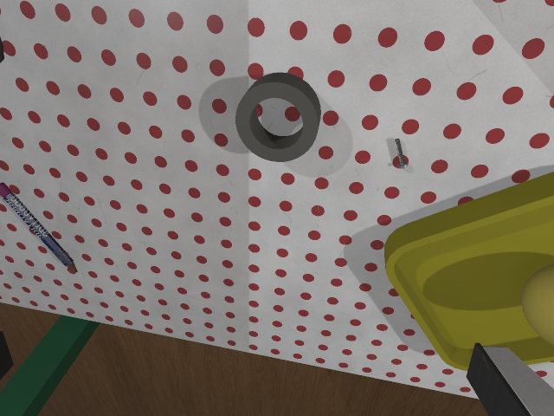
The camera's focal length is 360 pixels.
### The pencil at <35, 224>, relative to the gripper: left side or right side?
left

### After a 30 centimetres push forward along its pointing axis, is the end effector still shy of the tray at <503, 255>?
no

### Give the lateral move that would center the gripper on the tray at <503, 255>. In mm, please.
right: 167 millimetres

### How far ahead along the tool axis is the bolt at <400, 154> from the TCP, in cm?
roughly 15.7 centimetres

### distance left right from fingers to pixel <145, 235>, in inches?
left: 4.3 inches

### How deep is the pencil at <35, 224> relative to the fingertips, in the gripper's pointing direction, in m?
roughly 0.228 metres

